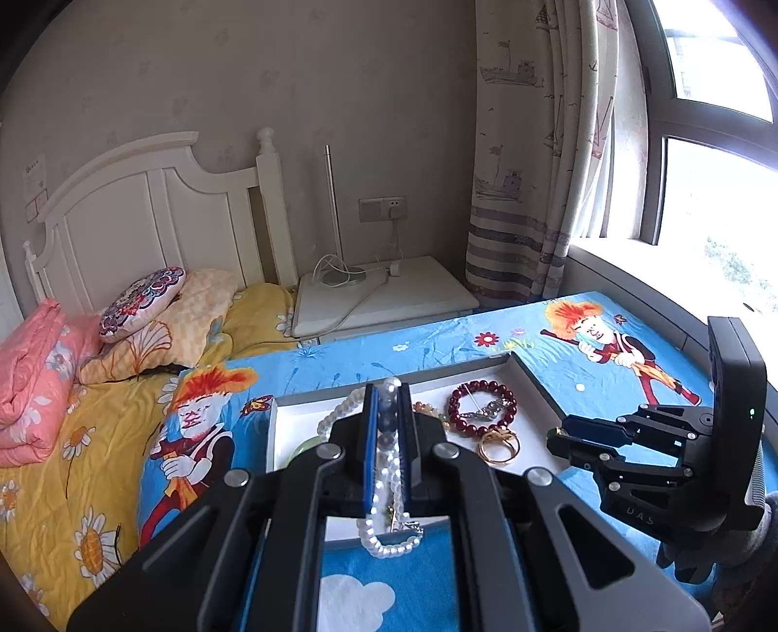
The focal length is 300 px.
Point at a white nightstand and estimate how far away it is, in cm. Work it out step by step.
Position in the image: (425, 295)
Opposite edges: (295, 311), (461, 284)
Apparent size = sqrt((461 - 295)^2 + (311 - 284)^2) = 168 px
Physical size: about 51.7 cm
Distance = focal length * physical size / apparent size = 300 * 51.7 / 168 = 92.3 cm
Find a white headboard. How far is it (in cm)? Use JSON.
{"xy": [141, 209], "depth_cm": 78.5}
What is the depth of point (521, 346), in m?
0.41
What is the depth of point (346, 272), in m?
1.01
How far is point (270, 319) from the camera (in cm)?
83.6
